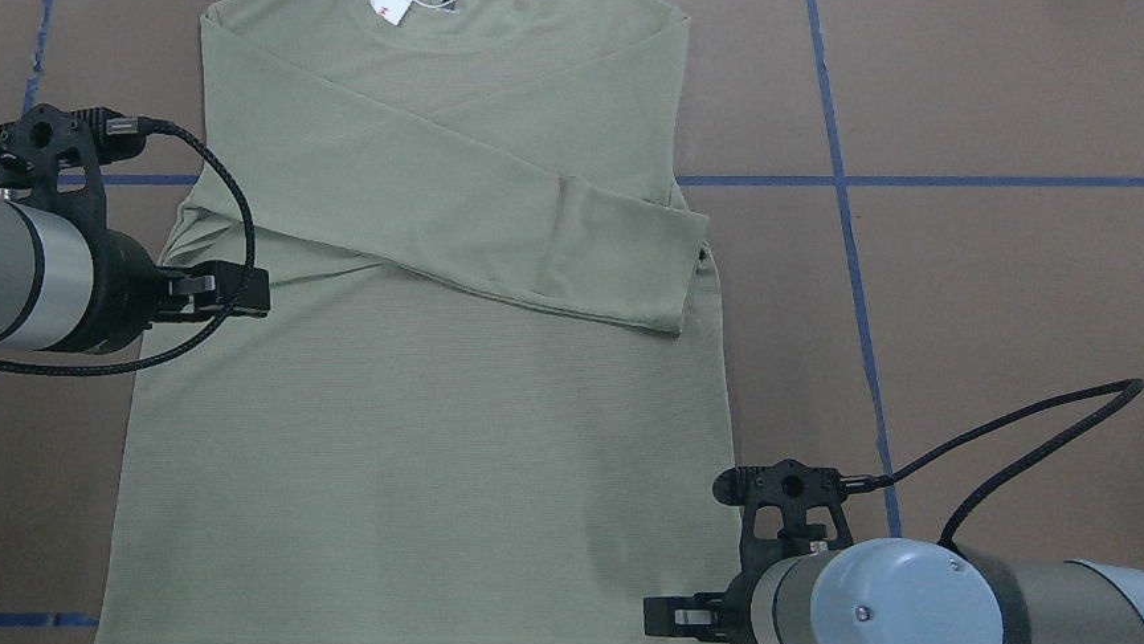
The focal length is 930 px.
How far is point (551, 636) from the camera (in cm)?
74.8
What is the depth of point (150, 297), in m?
0.537
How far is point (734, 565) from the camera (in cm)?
76.6
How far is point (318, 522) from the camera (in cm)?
78.4
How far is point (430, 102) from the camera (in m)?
0.927
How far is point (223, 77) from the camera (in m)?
0.924
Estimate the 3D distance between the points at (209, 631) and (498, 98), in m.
0.556
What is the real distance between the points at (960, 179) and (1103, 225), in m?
0.140
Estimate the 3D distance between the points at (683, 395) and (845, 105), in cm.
35.6
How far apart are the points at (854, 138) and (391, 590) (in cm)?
62.5
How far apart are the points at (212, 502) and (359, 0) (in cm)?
52.6
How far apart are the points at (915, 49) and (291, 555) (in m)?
0.792
